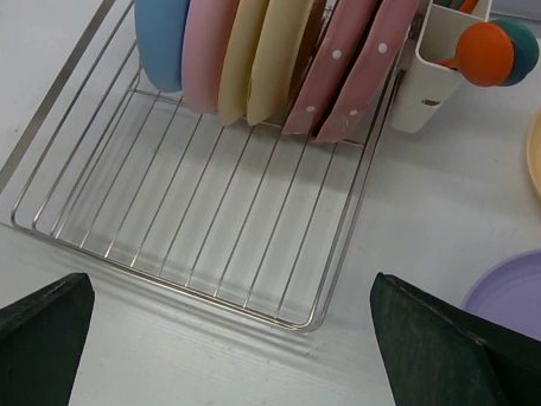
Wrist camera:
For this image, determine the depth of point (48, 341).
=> 11.0 centimeters
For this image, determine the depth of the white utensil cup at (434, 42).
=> 39.8 centimeters
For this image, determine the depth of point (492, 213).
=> 45.8 centimeters
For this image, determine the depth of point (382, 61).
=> 34.5 centimeters
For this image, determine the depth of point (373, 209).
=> 47.0 centimeters
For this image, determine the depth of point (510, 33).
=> 29.5 centimeters
